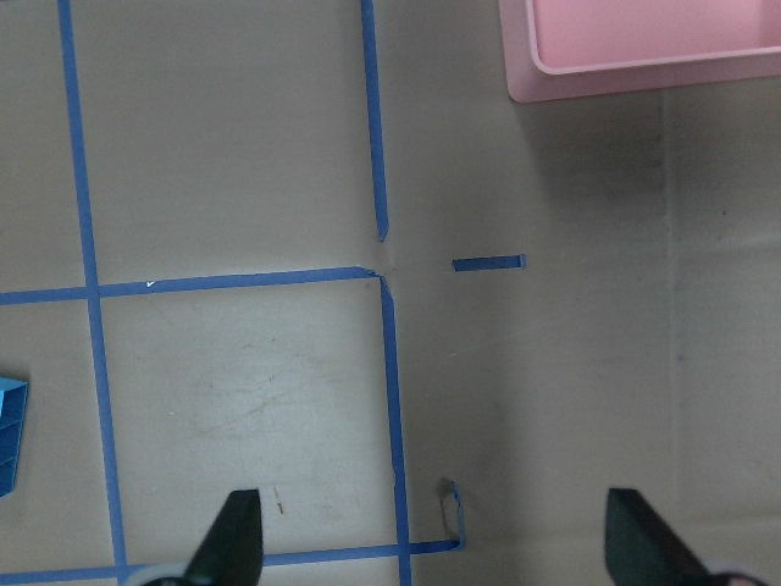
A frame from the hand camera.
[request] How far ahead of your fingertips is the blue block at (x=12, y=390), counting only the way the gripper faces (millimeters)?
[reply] About 281 millimeters.
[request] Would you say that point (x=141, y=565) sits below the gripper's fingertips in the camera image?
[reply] Yes.
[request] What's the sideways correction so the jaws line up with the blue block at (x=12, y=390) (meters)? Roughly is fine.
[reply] I'd say 0.32 meters left.
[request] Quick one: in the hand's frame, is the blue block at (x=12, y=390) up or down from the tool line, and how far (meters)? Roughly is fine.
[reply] Move the gripper 0.05 meters down.
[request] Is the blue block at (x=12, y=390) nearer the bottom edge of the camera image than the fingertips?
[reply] No.
